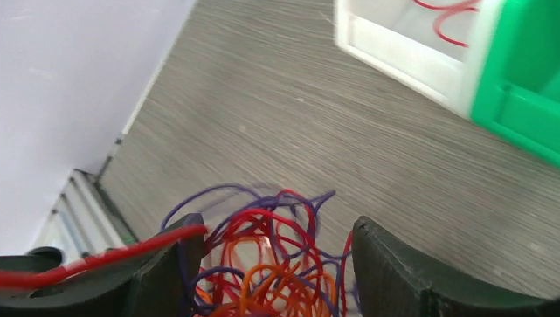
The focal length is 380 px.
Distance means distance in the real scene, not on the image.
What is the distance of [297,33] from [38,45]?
368 millimetres

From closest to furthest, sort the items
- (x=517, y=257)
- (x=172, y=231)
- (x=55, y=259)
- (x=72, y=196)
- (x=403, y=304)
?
(x=403, y=304)
(x=172, y=231)
(x=517, y=257)
(x=55, y=259)
(x=72, y=196)

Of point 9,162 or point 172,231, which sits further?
point 9,162

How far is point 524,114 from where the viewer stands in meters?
0.181

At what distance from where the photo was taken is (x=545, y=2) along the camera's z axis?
0.168 metres

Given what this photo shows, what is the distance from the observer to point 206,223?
363 mm

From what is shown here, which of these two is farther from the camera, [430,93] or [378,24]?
[378,24]

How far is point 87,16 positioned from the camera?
0.535 metres

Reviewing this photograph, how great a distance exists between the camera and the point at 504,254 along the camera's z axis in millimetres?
201

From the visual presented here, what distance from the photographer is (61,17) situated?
51.6cm

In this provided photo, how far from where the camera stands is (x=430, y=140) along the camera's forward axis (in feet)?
0.820

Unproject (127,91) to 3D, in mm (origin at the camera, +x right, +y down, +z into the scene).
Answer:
(-241, -106, 603)

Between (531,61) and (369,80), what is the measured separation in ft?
0.405

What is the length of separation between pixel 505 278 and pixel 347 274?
95mm

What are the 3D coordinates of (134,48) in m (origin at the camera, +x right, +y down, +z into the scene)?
(-0.224, -0.168, 0.589)

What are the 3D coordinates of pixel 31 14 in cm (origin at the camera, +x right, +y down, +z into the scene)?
(-32.0, -18.5, 49.4)

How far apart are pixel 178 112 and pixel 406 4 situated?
28.7 centimetres

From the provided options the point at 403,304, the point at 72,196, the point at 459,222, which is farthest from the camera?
the point at 72,196

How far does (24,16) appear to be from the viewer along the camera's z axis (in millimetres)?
491

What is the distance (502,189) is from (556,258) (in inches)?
1.73

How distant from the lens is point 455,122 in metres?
0.243

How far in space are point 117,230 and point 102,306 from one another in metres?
0.432

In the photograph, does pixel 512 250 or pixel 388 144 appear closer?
pixel 512 250
